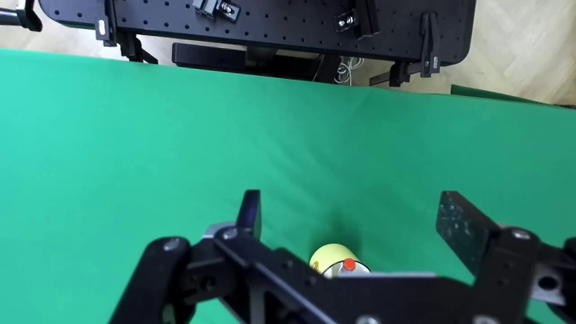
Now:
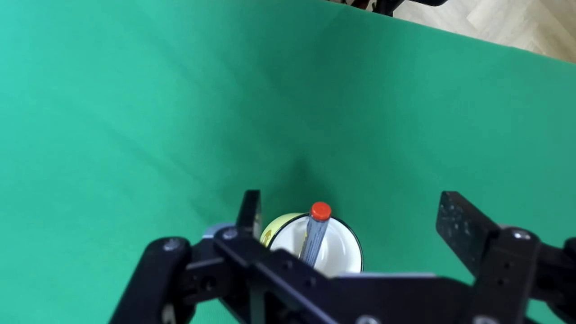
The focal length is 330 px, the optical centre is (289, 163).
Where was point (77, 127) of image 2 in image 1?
[199, 198]
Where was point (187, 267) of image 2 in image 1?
on the gripper
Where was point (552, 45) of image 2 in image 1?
out of view
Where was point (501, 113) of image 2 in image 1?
[492, 155]
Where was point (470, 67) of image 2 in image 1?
[471, 122]
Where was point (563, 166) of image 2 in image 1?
[539, 191]
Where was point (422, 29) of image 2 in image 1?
[433, 96]
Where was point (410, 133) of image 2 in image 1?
[418, 179]
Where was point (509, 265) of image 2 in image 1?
on the gripper
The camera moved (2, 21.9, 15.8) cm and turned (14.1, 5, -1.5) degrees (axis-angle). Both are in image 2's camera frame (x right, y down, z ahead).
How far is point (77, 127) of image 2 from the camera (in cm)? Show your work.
Match in image 1: (199, 198)
Lens distortion: small
Without the rotation = (199, 198) rotated by (-14.1, -5, 1.5) degrees = (159, 283)
Parallax in y = 283 - 127 = 156 px
Pixels from centre = 283 - 163 = 120 px
Depth = (focal length × move down - pixels from centre × move ahead) / parallax = (330 × 21.9 - 120 × 15.8) / 156 = (7227 - 1896) / 156 = 5331 / 156 = 34.2 cm
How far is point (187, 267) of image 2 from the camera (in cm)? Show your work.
Match in image 1: it moves with the camera, so can't triangulate
Estimated depth ≈ 10.4 cm
